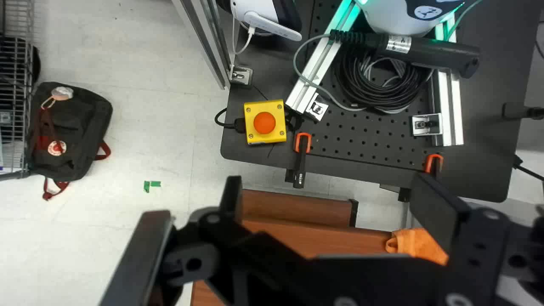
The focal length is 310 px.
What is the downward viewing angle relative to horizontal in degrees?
about 88°

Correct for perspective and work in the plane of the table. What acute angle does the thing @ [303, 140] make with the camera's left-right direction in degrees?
about 87°

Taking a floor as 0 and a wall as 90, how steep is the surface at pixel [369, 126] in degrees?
about 2°

